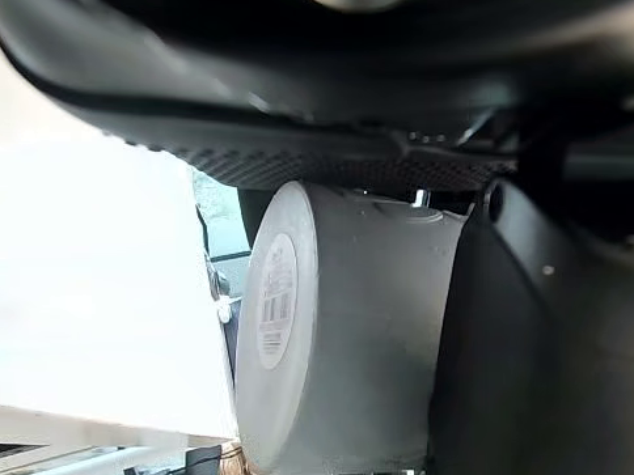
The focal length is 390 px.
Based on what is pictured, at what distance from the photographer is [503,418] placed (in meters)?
0.048

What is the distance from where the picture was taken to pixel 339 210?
3.08 inches

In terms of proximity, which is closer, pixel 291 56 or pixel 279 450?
pixel 291 56

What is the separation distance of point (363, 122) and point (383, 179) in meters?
0.025

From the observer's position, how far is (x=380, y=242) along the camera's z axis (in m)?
0.075

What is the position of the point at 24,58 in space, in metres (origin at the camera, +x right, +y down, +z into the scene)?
(-0.034, -0.021, 0.053)

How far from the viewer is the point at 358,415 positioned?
6.9cm

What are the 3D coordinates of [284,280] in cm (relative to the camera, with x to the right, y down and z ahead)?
(-0.7, 0.9, 8.3)

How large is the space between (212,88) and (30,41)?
0.020 m

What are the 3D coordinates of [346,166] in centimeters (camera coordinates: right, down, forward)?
(0.5, -1.2, 7.1)

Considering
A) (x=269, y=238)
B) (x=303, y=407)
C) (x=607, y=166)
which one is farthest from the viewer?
(x=269, y=238)

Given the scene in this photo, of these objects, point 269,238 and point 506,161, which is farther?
point 269,238

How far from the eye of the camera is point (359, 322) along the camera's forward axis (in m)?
0.068

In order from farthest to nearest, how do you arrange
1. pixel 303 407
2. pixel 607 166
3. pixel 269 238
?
pixel 269 238 > pixel 303 407 > pixel 607 166

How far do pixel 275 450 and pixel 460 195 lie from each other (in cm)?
7.3

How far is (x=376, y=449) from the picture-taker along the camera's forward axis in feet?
0.234

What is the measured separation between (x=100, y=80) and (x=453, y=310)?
58 mm

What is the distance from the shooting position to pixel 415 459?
0.236 feet

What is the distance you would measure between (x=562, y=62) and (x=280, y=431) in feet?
0.240

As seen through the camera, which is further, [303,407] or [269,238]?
[269,238]

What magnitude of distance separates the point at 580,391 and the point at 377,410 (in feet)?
0.121

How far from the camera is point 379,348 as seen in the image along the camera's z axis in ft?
0.223

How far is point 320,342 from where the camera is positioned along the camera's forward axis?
0.066 metres
